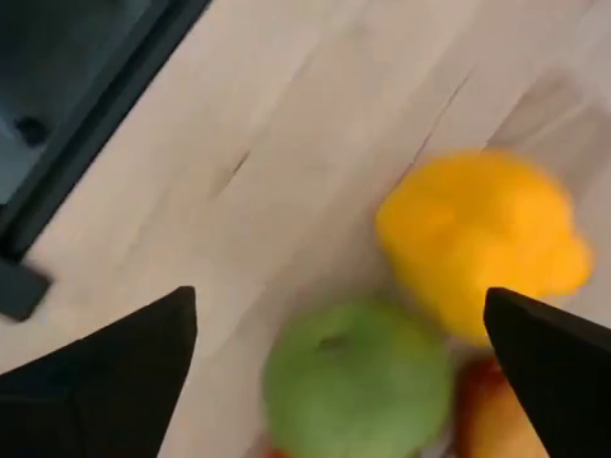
Q1. Is the green round fruit at 358,374 nearer to the camera than the spot at pixel 138,400, or the other way round?
Options: the spot at pixel 138,400 | the green round fruit at 358,374
A1. the spot at pixel 138,400

Q2. If I'm looking through this camera, how far away is the yellow pepper at 484,242?
Options: 5.9 inches | 20.6 inches | 11.0 inches
A2. 5.9 inches

Q3. Given 6 inches, is the spot at pixel 449,353 nearer the camera than that?
Options: No | Yes
A3. No

